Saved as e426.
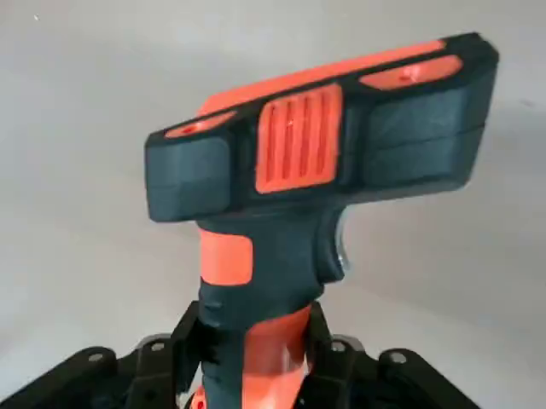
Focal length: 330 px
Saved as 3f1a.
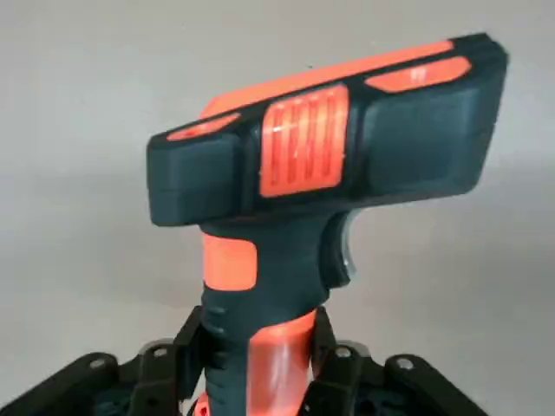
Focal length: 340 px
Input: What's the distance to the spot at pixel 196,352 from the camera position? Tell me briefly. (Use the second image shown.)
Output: It's roughly 12.2 centimeters from the lens.
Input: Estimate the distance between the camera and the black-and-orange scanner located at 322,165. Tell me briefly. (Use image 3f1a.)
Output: Approximately 8.4 centimeters.
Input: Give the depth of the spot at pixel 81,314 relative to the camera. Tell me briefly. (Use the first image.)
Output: I'd say 52.7 centimeters.
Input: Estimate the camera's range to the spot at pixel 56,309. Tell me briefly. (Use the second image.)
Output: It's 49.1 centimeters away.
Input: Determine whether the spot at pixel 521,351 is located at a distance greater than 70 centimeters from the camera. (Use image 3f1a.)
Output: no
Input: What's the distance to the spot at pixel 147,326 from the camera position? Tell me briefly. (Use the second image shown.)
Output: 47.9 centimeters from the camera.
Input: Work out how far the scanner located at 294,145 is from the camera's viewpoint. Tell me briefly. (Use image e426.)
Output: Depth: 8.3 centimeters.
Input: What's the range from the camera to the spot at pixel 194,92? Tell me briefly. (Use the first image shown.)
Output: Roughly 34.9 centimeters from the viewpoint.
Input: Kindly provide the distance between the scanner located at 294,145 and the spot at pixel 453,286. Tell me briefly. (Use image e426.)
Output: approx 33.0 centimeters
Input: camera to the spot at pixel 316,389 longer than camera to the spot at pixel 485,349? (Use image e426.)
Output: no
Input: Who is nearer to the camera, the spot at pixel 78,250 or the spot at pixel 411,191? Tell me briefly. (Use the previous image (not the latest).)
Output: It looks like the spot at pixel 411,191 is nearer.
